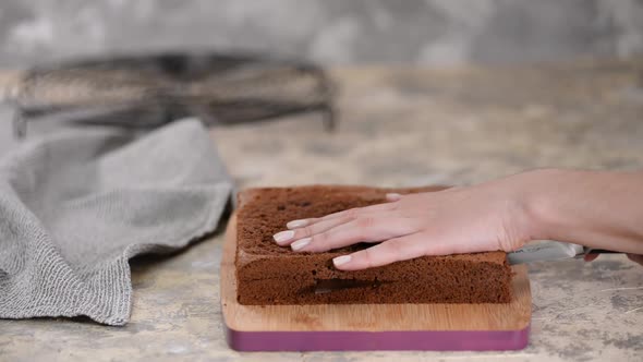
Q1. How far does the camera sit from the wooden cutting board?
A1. 100.1 cm

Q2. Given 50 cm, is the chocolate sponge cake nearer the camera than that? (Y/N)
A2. N

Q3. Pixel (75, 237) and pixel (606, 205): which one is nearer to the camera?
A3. Pixel (606, 205)

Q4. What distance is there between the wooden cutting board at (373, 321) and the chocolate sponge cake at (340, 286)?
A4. 4.0 cm

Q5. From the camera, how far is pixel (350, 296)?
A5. 102.2 cm

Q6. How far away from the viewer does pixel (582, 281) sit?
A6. 111.1 cm

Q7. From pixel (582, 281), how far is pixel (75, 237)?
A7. 41.1 cm

